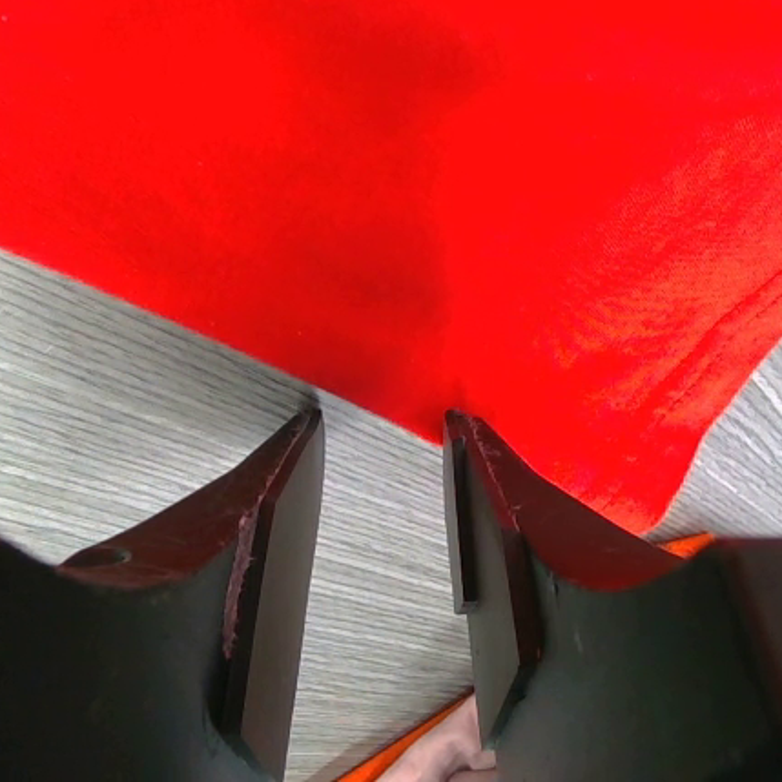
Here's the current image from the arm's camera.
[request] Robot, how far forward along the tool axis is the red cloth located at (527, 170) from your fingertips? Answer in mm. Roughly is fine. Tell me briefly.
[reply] 23 mm.
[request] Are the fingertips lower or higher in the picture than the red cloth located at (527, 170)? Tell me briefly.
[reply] The fingertips are lower in the picture.
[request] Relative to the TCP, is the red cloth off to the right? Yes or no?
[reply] Yes.
